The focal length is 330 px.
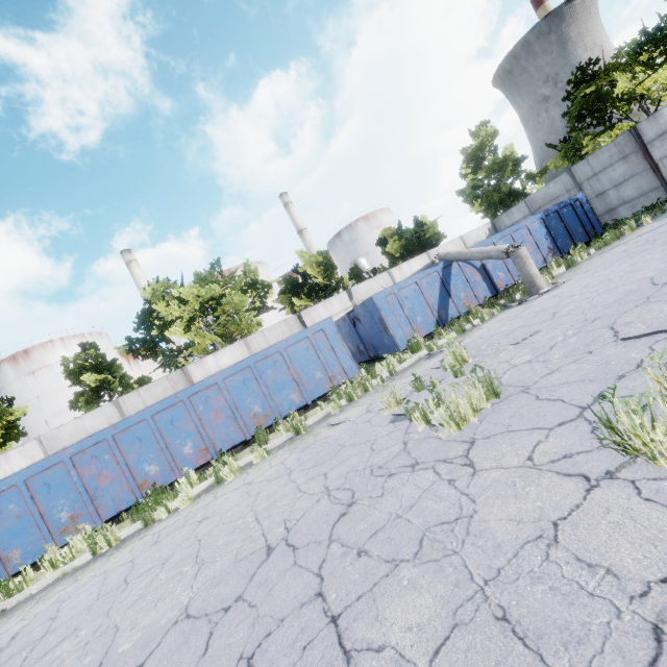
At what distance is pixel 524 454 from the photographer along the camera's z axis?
280 centimetres

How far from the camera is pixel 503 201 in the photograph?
2308cm

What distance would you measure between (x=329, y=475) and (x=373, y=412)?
2157 mm

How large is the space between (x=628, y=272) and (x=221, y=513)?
8987mm

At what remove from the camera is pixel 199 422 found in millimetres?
9156

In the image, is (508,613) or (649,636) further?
(508,613)

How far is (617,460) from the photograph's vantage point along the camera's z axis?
2.24m

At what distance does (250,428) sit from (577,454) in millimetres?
8410

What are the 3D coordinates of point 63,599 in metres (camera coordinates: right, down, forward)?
(-4.15, 4.09, 5.12)

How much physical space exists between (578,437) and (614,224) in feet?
57.2

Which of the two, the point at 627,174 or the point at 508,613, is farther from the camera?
the point at 627,174

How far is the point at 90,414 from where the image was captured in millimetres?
14281

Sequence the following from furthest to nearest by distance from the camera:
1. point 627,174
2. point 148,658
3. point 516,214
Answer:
point 516,214
point 627,174
point 148,658

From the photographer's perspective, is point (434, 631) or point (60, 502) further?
point (60, 502)

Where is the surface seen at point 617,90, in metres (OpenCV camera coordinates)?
(17.34, -14.86, 20.36)

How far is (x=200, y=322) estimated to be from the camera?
64.4 ft

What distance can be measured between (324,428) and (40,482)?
7082 millimetres

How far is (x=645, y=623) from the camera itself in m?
1.35

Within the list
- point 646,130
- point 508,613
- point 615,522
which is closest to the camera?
point 508,613

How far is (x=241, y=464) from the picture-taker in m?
7.62

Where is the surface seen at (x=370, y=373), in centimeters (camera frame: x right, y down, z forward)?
(117, 127, 1057)

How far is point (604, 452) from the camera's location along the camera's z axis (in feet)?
7.74

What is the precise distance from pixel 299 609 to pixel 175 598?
73.8 inches
